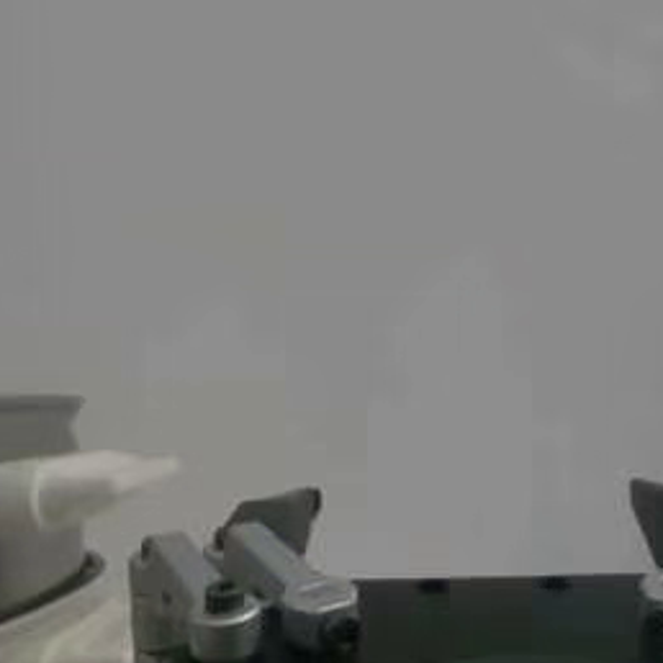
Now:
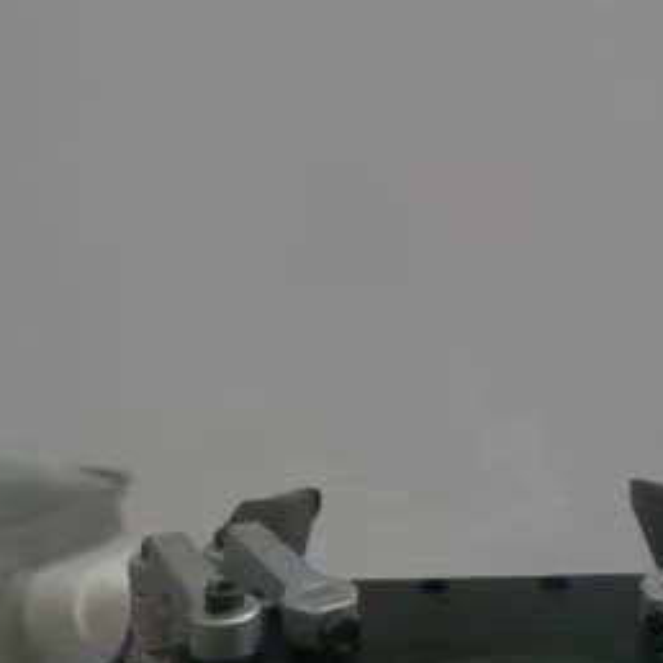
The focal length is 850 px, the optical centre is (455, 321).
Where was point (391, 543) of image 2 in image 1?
[347, 493]
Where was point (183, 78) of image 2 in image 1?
[120, 39]
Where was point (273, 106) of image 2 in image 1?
[212, 66]
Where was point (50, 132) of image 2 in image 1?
out of view
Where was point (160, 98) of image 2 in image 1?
[97, 60]
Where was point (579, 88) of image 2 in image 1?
[514, 42]
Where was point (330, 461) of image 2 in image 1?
[282, 414]
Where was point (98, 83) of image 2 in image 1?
[34, 46]
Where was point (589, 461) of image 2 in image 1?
[538, 403]
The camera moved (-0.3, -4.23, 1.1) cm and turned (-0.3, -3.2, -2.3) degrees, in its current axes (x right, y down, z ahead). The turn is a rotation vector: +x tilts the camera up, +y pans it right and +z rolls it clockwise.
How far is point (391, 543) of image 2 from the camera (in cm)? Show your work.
In image 1: (347, 493)
Lens distortion: small
Corrected for the turn = (347, 493) rotated by (0.3, 3.2, 2.3) degrees = (388, 484)
Parallax in y = 484 - 543 = -59 px
Pixels from centre = 484 - 321 = 163 px
Depth = (focal length × move down - pixels from centre × move ahead) / parallax = (850 × (-4.23) - 163 × 1.1) / (-59) = (-3595.5 - 179.3) / (-59) = -3774.8 / (-59) = 64.0 cm
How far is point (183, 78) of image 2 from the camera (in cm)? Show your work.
In image 1: (120, 39)
Lens distortion: small
Corrected for the turn = (120, 39) rotated by (0.3, 3.2, 2.3) degrees = (185, 28)
Parallax in y = 28 - 78 = -50 px
Pixels from centre = 28 - 321 = -293 px
Depth = (focal length × move down - pixels from centre × move ahead) / parallax = (850 × (-4.23) - (-293) × 1.1) / (-50) = (-3595.5 - (-322.3)) / (-50) = -3273.2 / (-50) = 65.5 cm
